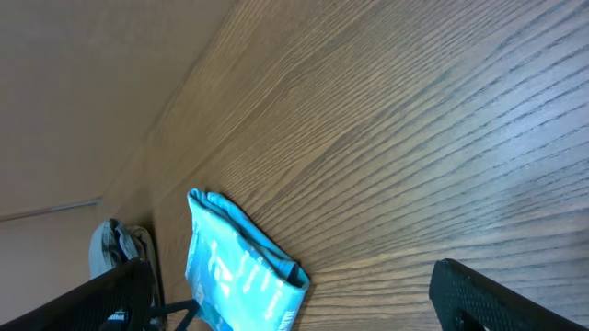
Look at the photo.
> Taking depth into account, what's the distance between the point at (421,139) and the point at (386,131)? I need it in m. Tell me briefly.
Roughly 0.032 meters.
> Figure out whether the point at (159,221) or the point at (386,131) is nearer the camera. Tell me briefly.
The point at (386,131).
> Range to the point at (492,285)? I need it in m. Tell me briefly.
The depth is 0.072 meters.
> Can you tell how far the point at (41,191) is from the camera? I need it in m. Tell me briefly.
I'd say 0.750 meters.
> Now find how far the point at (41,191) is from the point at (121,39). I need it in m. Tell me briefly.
Just about 0.576 meters.
